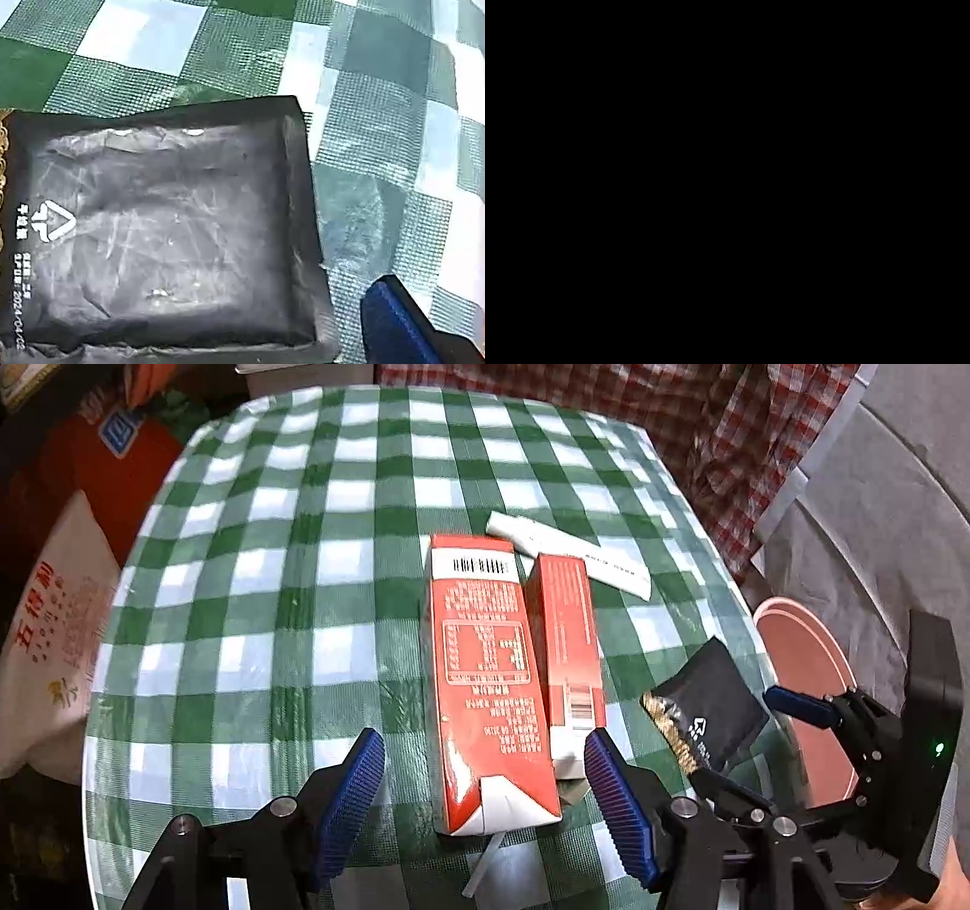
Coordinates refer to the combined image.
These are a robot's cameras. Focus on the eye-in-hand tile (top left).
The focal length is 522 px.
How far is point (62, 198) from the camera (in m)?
0.128
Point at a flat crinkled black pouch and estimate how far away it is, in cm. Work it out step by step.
Position in the image: (159, 238)
Edge pixels: (0, 250), (317, 231)
Apparent size = sqrt((317 - 0)^2 + (250 - 231)^2) = 318 px
Real size ≈ 7.8 cm
Depth = focal length * real size / apparent size = 522 * 7.8 / 318 = 12.8 cm
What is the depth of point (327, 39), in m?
0.153
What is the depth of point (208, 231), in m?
0.124
